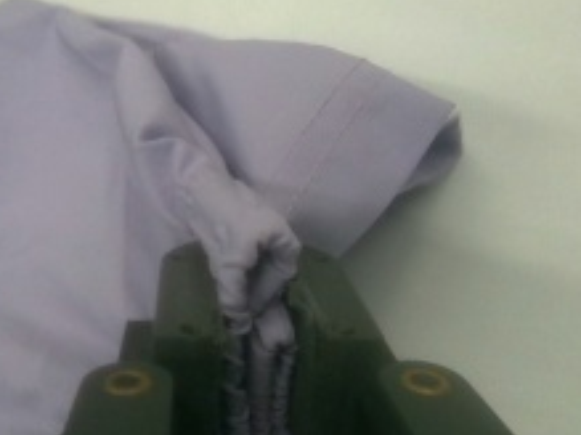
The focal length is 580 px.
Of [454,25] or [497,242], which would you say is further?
[454,25]

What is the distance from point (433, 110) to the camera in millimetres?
123

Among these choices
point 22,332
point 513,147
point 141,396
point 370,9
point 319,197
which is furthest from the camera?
point 370,9

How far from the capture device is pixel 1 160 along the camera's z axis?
168 millimetres

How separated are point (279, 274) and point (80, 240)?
0.260 feet

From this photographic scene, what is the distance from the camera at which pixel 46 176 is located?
16.2 centimetres

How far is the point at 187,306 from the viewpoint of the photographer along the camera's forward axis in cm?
8.0

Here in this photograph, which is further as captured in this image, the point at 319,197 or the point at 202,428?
the point at 319,197

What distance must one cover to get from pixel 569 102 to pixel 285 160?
83 mm

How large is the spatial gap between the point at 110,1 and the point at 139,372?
188 millimetres

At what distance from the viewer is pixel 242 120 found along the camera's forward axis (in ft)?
0.423

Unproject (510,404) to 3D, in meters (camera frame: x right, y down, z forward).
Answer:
(0.047, 0.041, 0.131)

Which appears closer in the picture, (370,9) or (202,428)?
(202,428)

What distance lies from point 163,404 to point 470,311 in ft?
0.314

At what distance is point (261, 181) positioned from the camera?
11.7 cm

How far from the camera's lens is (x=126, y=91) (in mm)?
141

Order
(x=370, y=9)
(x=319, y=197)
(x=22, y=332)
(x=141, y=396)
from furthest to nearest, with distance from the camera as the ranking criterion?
(x=370, y=9), (x=22, y=332), (x=319, y=197), (x=141, y=396)

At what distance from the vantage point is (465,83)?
0.550 ft

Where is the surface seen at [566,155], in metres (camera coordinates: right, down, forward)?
(0.065, -0.015, 0.153)

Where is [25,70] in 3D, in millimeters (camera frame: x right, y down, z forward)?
(-86, -48, 179)

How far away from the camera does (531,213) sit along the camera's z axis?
0.148 m
